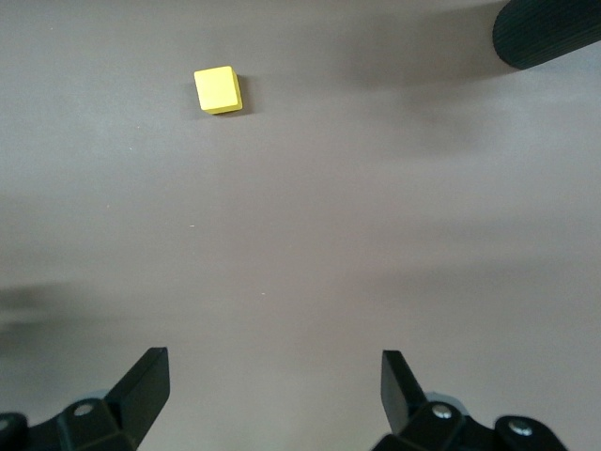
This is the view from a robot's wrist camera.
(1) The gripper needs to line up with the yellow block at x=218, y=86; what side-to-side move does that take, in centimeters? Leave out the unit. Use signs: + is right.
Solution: -9.6
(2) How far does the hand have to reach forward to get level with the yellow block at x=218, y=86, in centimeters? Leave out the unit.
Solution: 33.3
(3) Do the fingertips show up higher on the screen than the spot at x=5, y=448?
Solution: yes
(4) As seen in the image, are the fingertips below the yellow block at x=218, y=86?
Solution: yes
